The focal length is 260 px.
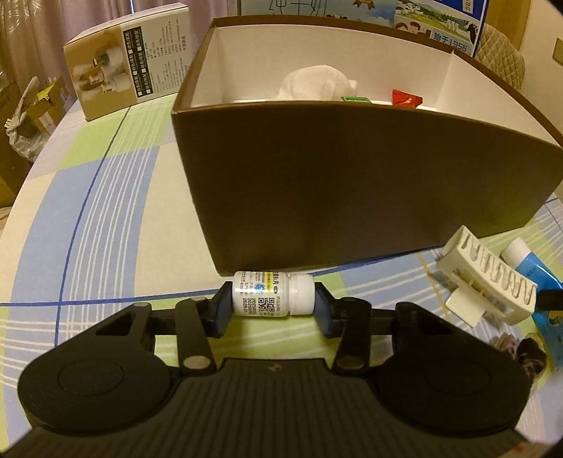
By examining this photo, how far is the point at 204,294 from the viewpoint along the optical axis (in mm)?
167

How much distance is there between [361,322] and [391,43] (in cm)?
34.6

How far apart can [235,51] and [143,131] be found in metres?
0.146

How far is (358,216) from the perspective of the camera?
137mm

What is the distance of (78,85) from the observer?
24.9 cm

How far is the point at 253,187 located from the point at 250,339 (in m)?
0.095

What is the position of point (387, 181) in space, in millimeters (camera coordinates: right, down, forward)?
(54, -21, 117)

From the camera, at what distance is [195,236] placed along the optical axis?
0.633 ft

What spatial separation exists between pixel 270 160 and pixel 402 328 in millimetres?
78

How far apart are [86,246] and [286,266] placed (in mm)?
169

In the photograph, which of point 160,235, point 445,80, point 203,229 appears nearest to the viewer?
point 203,229

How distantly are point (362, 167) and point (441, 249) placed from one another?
5.49 inches

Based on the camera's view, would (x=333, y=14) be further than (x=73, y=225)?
Yes

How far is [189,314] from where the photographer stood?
90 millimetres

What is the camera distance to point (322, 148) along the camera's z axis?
9.8 centimetres

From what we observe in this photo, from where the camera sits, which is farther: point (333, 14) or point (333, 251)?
point (333, 14)

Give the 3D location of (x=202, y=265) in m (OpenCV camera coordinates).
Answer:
(-0.051, 0.028, 0.179)

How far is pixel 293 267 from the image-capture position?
0.569 ft

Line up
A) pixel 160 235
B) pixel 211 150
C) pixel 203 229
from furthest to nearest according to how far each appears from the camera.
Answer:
pixel 160 235, pixel 203 229, pixel 211 150

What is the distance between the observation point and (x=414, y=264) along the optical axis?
0.184 meters

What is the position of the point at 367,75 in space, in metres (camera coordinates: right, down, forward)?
(0.125, -0.203, 0.301)

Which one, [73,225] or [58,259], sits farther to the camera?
[73,225]

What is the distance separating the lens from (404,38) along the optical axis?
25.4cm
